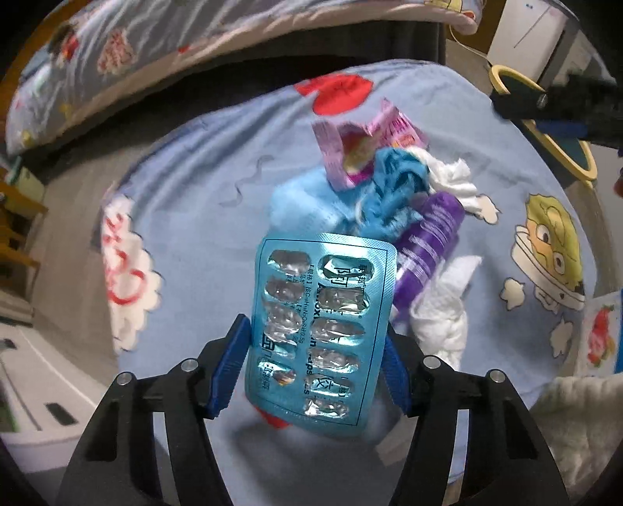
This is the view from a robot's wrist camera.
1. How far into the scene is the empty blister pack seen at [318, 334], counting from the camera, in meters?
0.097 m
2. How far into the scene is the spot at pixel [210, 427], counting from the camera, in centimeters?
12.9 cm
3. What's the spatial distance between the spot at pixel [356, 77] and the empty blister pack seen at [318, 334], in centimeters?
27.4 cm
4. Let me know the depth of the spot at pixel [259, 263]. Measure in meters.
0.109 m
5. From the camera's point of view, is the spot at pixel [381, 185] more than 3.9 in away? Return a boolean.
true
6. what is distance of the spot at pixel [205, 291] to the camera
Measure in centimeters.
16.2 cm
